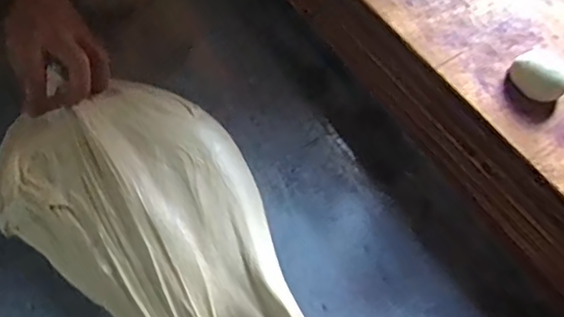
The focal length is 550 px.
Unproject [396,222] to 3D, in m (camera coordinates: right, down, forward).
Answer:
(0.107, 0.060, 0.563)

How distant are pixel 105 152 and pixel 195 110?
0.331 feet

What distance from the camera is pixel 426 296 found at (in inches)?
20.99

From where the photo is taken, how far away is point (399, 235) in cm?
55.4

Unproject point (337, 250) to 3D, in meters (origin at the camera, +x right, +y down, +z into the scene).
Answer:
(0.049, 0.085, 0.543)

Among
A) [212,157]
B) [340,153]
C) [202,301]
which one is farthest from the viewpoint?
[340,153]

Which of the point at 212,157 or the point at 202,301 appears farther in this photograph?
the point at 212,157

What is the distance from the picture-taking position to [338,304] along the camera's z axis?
522 millimetres

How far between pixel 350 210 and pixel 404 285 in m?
0.08

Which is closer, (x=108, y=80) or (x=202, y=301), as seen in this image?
(x=202, y=301)

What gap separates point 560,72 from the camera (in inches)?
20.09

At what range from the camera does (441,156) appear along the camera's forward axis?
57.4 cm

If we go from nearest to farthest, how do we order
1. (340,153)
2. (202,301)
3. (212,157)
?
(202,301) < (212,157) < (340,153)

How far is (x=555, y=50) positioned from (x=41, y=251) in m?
0.51

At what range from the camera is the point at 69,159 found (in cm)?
49.8

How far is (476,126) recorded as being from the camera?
523 mm

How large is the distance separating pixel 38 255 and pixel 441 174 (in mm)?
399

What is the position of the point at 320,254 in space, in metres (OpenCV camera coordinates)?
(0.033, 0.088, 0.539)

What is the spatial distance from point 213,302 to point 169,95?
20.6cm

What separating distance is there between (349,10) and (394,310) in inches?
11.42

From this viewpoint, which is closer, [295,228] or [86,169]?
[86,169]

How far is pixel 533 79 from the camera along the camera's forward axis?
51.4 centimetres

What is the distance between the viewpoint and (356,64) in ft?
1.97
